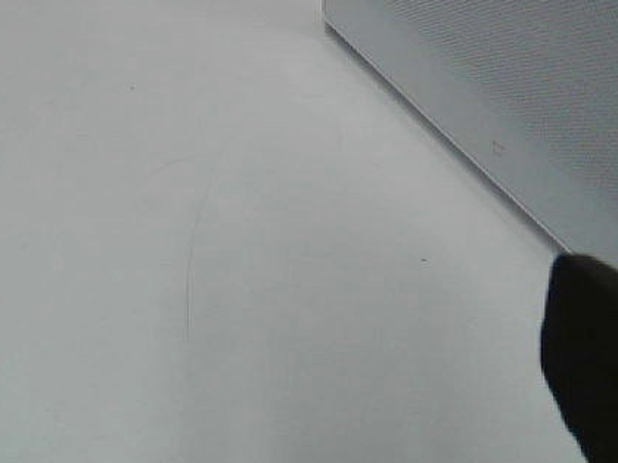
- I need to know which of the point at <47, 12> and the point at <132, 429> is farther from the camera.
- The point at <47, 12>.
- I need to know which of the point at <577, 71> and the point at <145, 295> is farther from the camera.
- The point at <145, 295>.
- I need to know which of the point at <84, 434> and the point at <441, 272> is farther from the camera.
- The point at <441, 272>.
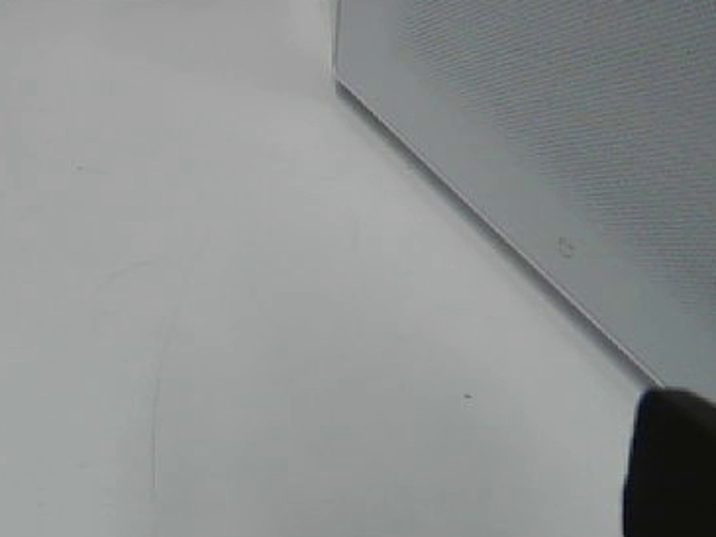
- I need to know which of the point at <648, 10> and the point at <79, 234> is farther from the camera.
- The point at <79, 234>.
- I need to know which of the point at <12, 330> and the point at <691, 490> is farther from the camera.
- The point at <12, 330>.
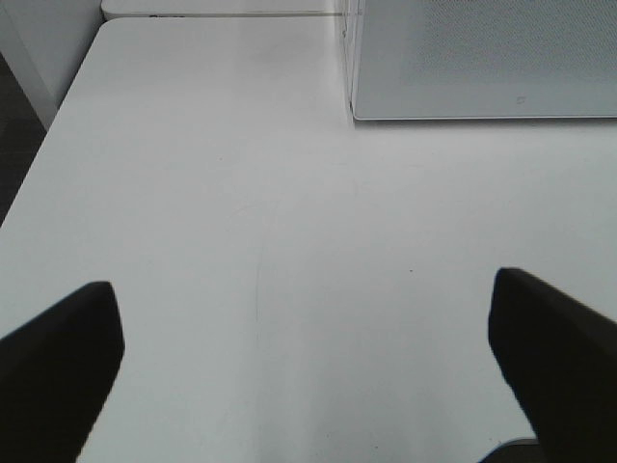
- I need to know which of the point at <201, 213> and the point at <330, 133> is farther from the camera.
- The point at <330, 133>.
- I need to know which of the point at <368, 328> and the point at <65, 217> is farther from the camera.
- The point at <65, 217>.
